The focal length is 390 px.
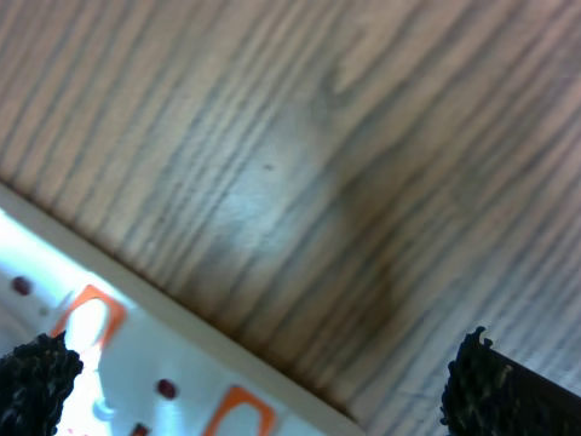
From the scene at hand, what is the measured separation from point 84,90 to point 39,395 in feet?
0.33

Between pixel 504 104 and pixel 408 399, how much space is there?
9.6 cm

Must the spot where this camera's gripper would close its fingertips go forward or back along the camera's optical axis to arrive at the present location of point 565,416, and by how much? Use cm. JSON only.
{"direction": "back", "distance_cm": 3.0}

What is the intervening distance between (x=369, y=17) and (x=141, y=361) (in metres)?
0.13

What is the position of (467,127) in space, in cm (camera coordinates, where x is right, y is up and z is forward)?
(5.4, 2.7, 12.2)

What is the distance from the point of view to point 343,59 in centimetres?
12.5

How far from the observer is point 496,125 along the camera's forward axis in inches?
4.78

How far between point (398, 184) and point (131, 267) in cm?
9.5

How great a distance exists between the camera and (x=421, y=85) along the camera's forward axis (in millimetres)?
123

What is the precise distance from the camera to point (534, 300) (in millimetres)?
124

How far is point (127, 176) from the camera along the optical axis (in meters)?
0.13

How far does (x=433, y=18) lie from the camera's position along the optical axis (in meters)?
0.12

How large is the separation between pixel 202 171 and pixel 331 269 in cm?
5.4

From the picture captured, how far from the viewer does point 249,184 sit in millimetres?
130

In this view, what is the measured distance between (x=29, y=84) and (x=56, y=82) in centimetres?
1.1

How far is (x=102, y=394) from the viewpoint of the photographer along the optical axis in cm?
11.3

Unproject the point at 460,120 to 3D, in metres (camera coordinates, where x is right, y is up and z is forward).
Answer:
(0.052, 0.030, 0.122)

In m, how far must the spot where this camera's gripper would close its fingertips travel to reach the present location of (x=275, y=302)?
0.04

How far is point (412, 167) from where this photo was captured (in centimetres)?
12.4

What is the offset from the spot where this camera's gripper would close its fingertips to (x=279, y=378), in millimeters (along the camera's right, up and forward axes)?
(3, -17, 31)

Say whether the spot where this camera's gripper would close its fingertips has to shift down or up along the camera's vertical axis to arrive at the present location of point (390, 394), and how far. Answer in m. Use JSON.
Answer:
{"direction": "down", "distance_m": 0.023}

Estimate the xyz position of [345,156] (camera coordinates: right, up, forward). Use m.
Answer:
(0.017, 0.019, 0.126)
